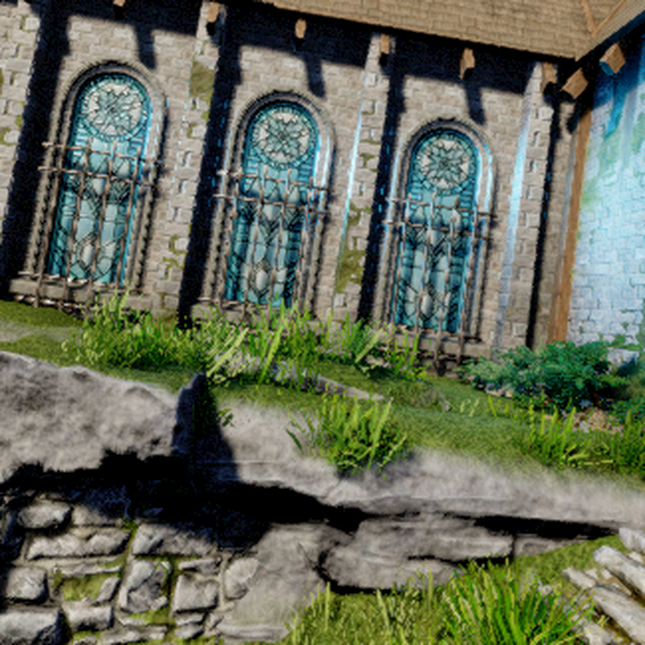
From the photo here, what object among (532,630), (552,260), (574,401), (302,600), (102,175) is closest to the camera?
(532,630)

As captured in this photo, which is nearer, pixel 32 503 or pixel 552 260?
pixel 32 503

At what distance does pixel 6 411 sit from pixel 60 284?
5.54 m

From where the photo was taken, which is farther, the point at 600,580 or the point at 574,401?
the point at 574,401

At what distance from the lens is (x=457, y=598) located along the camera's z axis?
20.3ft

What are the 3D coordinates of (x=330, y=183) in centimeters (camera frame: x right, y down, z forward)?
(15, -254, 1117)

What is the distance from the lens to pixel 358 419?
6.28m

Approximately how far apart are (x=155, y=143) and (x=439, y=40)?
5.30 m

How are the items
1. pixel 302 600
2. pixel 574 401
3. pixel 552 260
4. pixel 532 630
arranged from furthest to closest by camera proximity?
1. pixel 552 260
2. pixel 574 401
3. pixel 302 600
4. pixel 532 630

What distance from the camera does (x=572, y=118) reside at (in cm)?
1148

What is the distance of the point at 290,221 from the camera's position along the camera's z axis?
442 inches

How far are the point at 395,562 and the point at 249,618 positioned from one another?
5.16ft

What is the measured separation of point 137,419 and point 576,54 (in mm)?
10054

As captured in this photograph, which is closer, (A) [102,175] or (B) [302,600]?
(B) [302,600]

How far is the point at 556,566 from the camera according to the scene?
6.57m

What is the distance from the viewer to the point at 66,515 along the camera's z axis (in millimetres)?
6161

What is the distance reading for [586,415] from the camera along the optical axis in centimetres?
879

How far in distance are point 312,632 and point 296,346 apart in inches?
112

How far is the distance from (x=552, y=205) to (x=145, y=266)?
24.4 feet

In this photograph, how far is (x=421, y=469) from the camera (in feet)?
21.1

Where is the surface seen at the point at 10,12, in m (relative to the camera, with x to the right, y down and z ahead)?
(-5.42, -5.42, 10.55)

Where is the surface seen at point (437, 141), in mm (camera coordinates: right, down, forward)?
(2126, -3367, 11373)

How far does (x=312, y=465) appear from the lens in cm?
646
